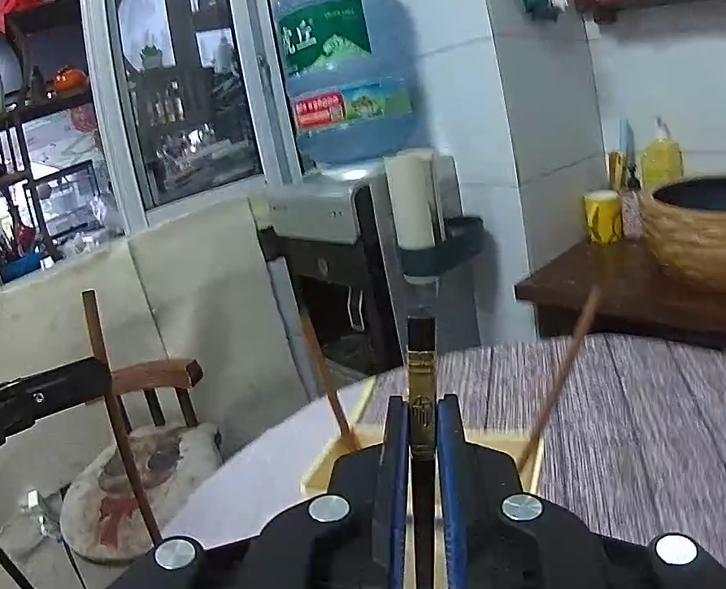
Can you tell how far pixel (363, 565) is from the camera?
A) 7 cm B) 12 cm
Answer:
A
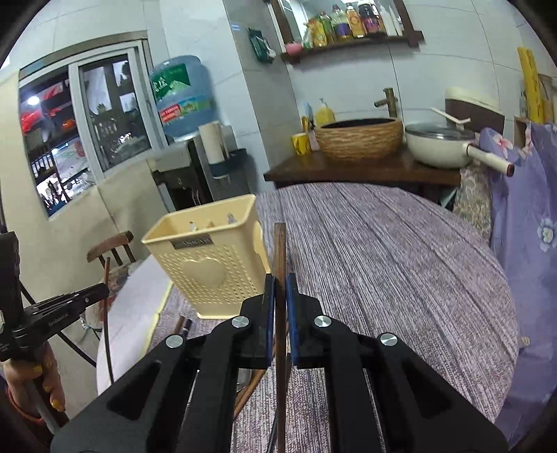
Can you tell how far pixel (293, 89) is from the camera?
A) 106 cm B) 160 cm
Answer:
A
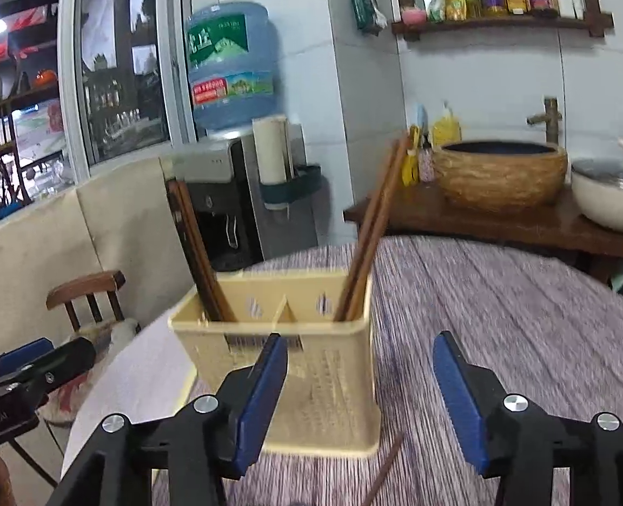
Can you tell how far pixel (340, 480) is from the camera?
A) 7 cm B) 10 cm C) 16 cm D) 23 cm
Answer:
D
